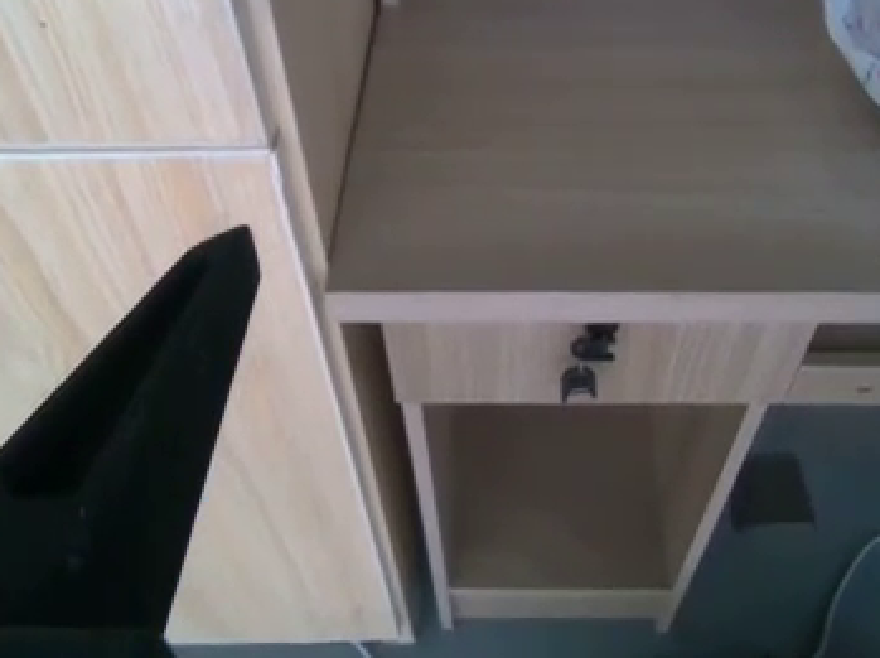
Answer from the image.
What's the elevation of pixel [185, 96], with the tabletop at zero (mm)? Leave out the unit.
146

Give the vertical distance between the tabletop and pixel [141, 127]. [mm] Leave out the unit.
127

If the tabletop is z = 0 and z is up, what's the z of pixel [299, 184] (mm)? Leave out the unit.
73

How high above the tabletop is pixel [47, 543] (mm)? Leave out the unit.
327

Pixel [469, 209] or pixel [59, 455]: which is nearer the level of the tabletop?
pixel [469, 209]

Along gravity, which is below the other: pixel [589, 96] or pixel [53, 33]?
pixel [589, 96]

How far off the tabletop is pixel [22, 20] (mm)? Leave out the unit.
187

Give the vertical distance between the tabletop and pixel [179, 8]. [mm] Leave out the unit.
193

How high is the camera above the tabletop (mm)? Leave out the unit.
401

